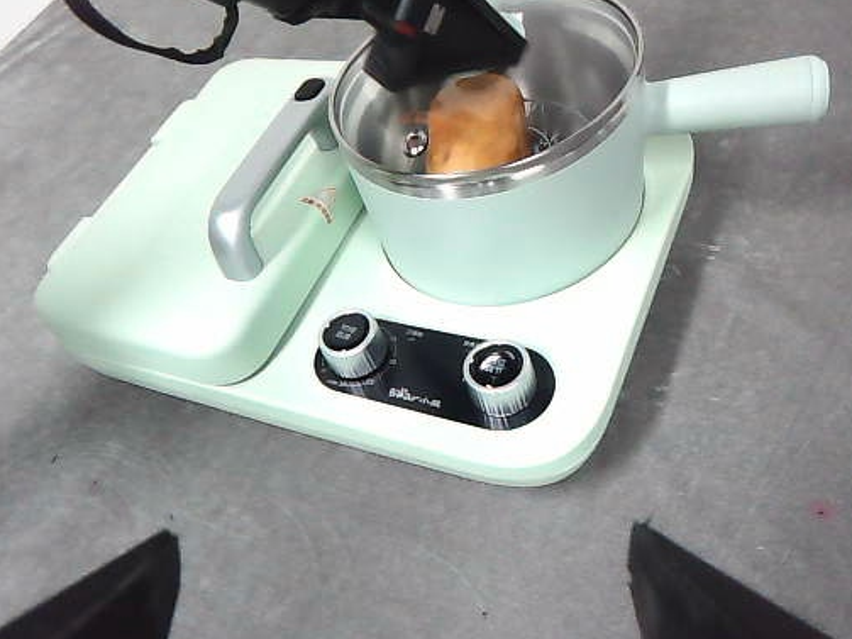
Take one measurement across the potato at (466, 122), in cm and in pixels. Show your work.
True span ≈ 5.0 cm
Edge pixels: (427, 126), (526, 117)
Span in the image = √((526 − 427)² + (126 − 117)²) = 99 px
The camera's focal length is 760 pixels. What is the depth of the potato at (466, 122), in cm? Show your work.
Distance = focal length × true span / span in the image = 760 × 5.0 / 99 = 38.4 cm
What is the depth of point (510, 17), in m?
0.374
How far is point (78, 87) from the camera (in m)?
0.816
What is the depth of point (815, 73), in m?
0.355
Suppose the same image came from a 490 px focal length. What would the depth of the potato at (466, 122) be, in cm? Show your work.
Distance = focal length × true span / span in the image = 490 × 5.0 / 99 = 24.7 cm
